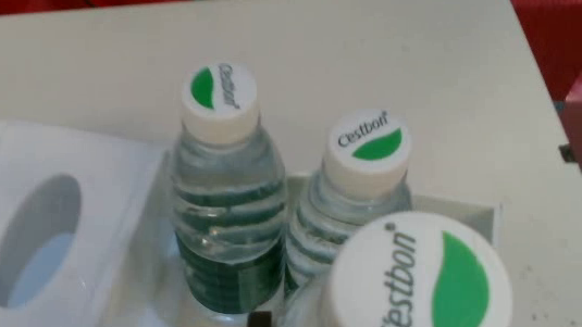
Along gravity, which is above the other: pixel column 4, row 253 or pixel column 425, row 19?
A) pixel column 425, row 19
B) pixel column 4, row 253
B

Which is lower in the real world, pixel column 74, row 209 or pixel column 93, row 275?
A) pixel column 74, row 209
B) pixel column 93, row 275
A

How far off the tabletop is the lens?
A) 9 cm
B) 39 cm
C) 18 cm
B

